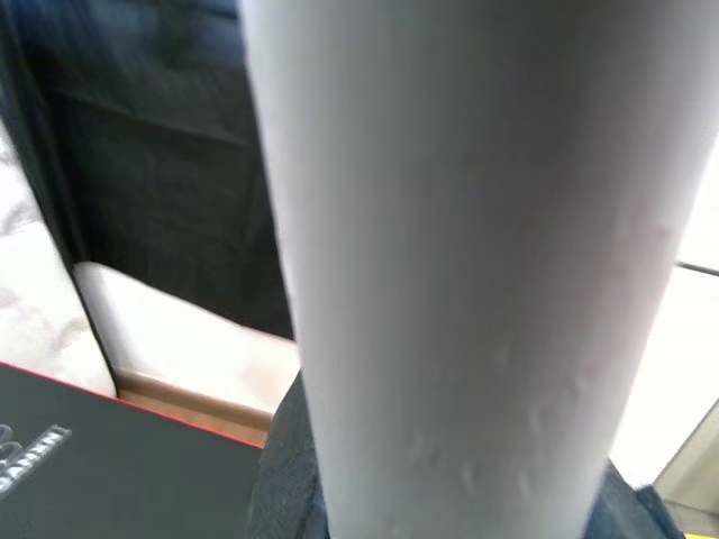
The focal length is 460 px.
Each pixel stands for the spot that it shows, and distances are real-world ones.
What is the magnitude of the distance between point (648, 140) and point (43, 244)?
1074 millimetres

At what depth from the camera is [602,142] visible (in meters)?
0.06

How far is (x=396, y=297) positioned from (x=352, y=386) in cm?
1.9

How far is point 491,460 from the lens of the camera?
7.7cm

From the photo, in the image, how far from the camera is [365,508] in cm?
8.5

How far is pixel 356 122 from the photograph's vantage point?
6.7cm

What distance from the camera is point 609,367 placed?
0.251 feet

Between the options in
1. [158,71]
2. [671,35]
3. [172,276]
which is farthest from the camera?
[172,276]

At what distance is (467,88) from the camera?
2.46 inches

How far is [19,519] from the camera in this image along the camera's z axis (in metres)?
0.51

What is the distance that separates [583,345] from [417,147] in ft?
0.14

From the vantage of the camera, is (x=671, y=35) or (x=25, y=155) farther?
(x=25, y=155)

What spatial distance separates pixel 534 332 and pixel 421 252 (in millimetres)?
22

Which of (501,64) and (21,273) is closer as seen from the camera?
(501,64)

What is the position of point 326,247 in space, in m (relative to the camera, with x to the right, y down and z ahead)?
(-0.005, -0.002, 0.073)

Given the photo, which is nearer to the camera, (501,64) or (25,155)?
(501,64)

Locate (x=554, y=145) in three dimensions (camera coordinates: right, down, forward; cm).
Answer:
(2.7, -1.6, 6.3)

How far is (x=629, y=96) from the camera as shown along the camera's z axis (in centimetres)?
6.2

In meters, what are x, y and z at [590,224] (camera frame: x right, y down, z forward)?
(0.035, -0.006, 0.068)

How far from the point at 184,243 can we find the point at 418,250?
913 mm

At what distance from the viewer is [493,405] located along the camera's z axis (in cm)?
7.4

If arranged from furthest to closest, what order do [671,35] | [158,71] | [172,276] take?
1. [172,276]
2. [158,71]
3. [671,35]

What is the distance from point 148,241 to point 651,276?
0.98 metres
